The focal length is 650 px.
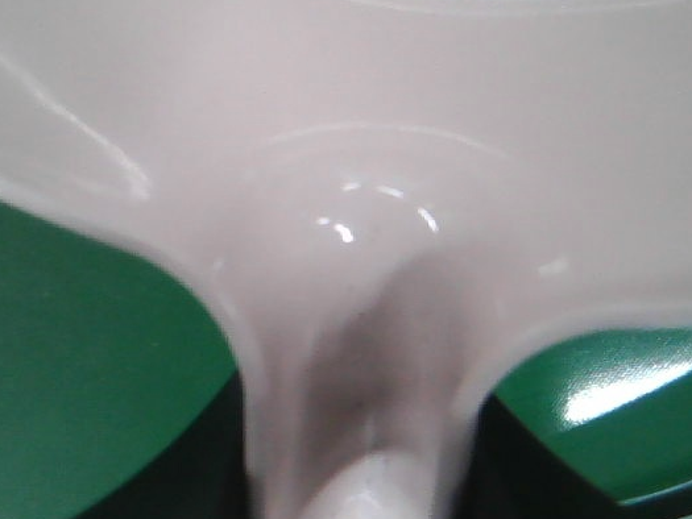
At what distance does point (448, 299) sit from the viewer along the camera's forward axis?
10.9 cm

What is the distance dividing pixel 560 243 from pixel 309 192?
0.145 feet

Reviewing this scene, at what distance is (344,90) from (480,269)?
3.9cm

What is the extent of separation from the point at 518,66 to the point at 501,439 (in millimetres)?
62

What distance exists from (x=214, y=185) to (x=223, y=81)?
18 mm

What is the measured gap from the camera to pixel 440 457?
0.376 feet

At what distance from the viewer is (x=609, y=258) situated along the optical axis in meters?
0.113

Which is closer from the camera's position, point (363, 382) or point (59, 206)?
point (363, 382)

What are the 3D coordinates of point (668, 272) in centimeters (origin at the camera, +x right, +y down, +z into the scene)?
(5.7, 0.2, 11.6)

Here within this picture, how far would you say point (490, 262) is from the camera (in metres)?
0.111

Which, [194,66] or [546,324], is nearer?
[194,66]

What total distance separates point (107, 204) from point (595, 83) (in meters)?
0.094

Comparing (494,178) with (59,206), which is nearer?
(494,178)

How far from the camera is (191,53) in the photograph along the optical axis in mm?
110

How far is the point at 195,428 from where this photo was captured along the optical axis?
0.094 meters

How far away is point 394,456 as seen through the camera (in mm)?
99

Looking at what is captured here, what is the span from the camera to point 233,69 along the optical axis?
0.111m

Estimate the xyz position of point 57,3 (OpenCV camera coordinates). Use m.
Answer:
(-0.047, -0.042, 0.106)

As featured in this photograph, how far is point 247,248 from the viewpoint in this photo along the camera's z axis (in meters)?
0.115

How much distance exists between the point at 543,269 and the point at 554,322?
30 mm

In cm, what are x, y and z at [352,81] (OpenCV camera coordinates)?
(0.1, -3.1, 11.2)
